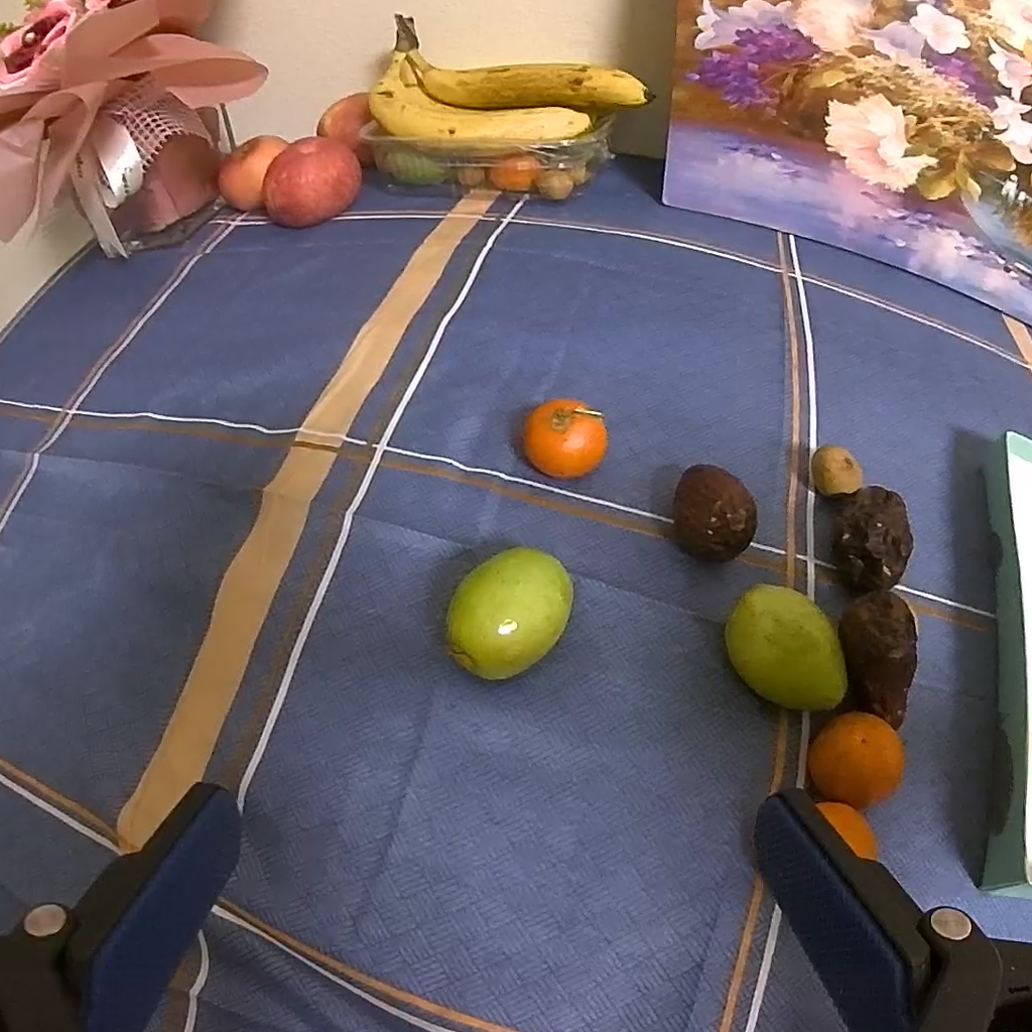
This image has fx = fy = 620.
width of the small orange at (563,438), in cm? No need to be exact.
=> 4 centimeters
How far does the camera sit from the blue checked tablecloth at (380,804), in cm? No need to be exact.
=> 21 centimeters
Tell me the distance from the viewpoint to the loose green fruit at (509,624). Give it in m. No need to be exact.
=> 0.20 meters
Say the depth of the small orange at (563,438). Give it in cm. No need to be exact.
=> 25 centimeters
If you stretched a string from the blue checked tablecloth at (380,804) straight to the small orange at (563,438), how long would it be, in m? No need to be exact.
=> 0.16 meters
